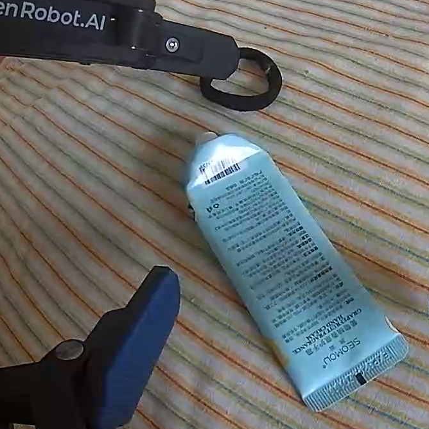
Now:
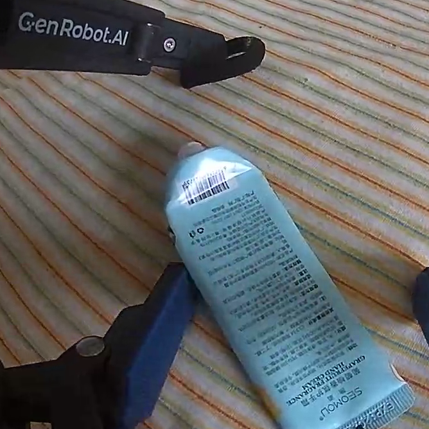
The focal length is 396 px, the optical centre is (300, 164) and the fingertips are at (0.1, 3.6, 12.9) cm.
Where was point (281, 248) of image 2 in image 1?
[286, 217]
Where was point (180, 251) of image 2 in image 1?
[199, 224]
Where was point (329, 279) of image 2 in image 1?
[329, 242]
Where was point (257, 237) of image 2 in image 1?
[265, 209]
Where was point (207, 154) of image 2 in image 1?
[220, 141]
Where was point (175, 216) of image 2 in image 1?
[194, 195]
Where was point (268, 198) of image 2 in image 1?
[274, 175]
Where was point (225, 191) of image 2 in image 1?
[237, 171]
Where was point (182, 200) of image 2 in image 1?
[199, 180]
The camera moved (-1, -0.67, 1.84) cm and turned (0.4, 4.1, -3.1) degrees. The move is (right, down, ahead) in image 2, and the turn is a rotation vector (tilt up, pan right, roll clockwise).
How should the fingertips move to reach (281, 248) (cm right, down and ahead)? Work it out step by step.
Match in image 1: (286, 217)
Lens distortion: small
With the camera's turn undone = (286, 217) rotated by (-0.4, -4.1, 3.1) degrees = (255, 218)
Parallax in y = 218 − 248 = -30 px
Pixels from centre = 218 − 164 = 54 px
Depth = (focal length × move down − pixels from centre × move ahead) / parallax = (396 × (-0.67) − 54 × 1.84) / (-30) = (-265.32 − 99.36) / (-30) = -364.68 / (-30) = 12.2 cm
Right of the camera = (x − centre x) × depth / focal length = (281 − 300) × 12.2 / 396 = -0.6 cm
Down from the camera = (y − centre y) × depth / focal length = (248 − 164) × 12.2 / 396 = 2.6 cm
Offset = (right, down, depth) − fingertips = (-0.6, 2.6, 12.2) − (0.1, 3.6, 12.9) = (-0.7, -1.0, -0.7) cm
If I closed now, would that point be between the fingertips? maybe
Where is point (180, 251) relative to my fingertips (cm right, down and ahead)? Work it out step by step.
Match in image 1: (199, 224)
Lens distortion: too large to triangulate
Depth ≈ 11.2 cm
Right of the camera ≈ -3.6 cm
Down from the camera ≈ 2.6 cm
Offset = (right, down, depth) − fingertips = (-3.6, 2.6, 11.2) − (0.1, 3.6, 12.9) = (-3.7, -1.0, -1.7) cm
If I closed now, would that point be between the fingertips? maybe
